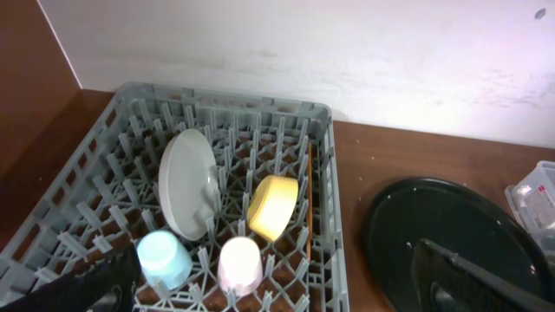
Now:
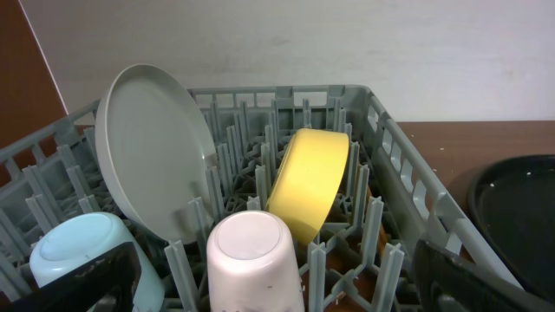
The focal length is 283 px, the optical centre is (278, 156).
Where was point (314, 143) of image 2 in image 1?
[278, 197]
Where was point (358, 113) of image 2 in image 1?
[320, 124]
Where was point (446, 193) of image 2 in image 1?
[340, 230]
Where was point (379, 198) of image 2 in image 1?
[307, 227]
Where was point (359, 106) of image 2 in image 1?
[322, 119]
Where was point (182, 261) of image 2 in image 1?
[205, 254]
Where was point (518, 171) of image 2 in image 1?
[408, 186]
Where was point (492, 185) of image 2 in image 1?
[389, 196]
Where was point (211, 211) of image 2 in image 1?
[213, 208]
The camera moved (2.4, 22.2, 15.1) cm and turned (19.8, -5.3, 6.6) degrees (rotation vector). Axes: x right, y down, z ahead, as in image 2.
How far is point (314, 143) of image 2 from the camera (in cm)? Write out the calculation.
Match in image 1: (278, 197)
Lens distortion: small
Corrected for the turn = (278, 197) rotated by (-19.8, 5.3, -6.6) degrees = (318, 305)
Shift in y = 305 - 143 = 162 px
Pixels from centre = 305 - 156 = 149 px
Depth = (focal length * move down - pixels from centre * move ahead) / shift = (283 * 22.2 - 149 * 15.1) / 162 = (6282.6 - 2249.9) / 162 = 4032.7 / 162 = 24.9 cm
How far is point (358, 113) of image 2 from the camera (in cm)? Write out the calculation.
Match in image 1: (320, 124)
Lens distortion: small
Corrected for the turn = (320, 124) rotated by (-19.8, 5.3, -6.6) degrees = (350, 217)
Shift in y = 217 - 113 = 104 px
Pixels from centre = 217 - 156 = 61 px
Depth = (focal length * move down - pixels from centre * move ahead) / shift = (283 * 22.2 - 61 * 15.1) / 104 = (6282.6 - 921.1) / 104 = 5361.5 / 104 = 51.6 cm
